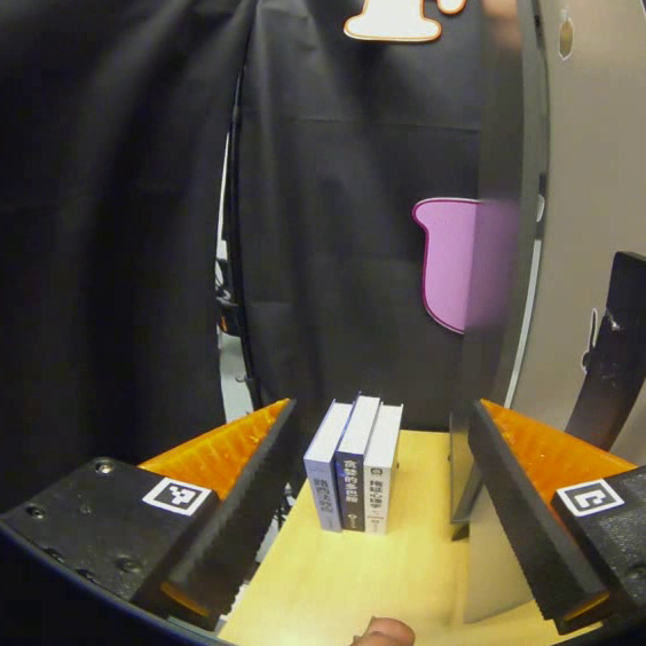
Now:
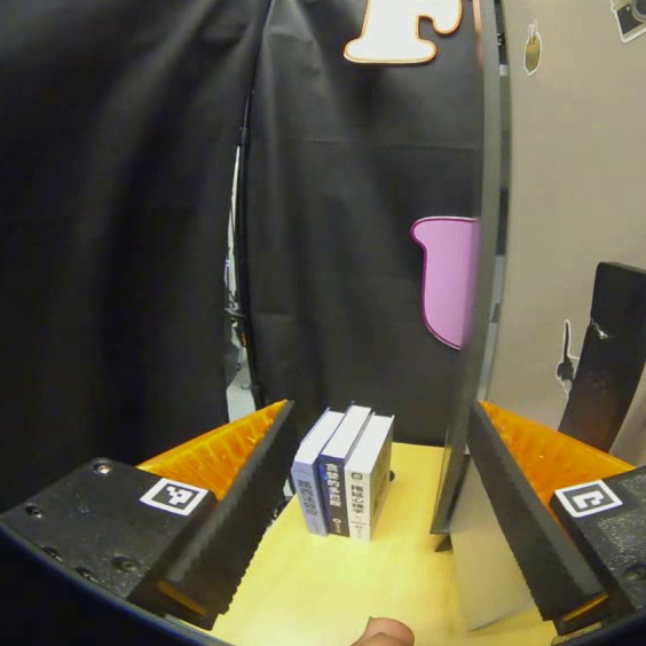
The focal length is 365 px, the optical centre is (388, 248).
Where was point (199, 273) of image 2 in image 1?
[190, 260]
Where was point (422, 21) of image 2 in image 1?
[426, 0]
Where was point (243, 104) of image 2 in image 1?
[235, 82]
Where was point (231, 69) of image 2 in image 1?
[224, 44]
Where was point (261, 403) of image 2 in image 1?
[259, 397]
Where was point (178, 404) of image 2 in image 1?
[174, 400]
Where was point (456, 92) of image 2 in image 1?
[462, 72]
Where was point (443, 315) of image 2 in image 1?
[445, 300]
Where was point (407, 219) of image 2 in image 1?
[407, 200]
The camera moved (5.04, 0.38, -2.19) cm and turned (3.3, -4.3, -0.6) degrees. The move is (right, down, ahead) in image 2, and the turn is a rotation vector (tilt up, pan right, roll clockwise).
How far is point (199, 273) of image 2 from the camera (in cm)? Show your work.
Match in image 1: (190, 260)
Lens distortion: too large to triangulate
Depth by eye ≈ 59.7 cm
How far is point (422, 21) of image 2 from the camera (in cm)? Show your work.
Match in image 1: (426, 0)
Lens distortion: too large to triangulate
Depth by eye ≈ 57.8 cm
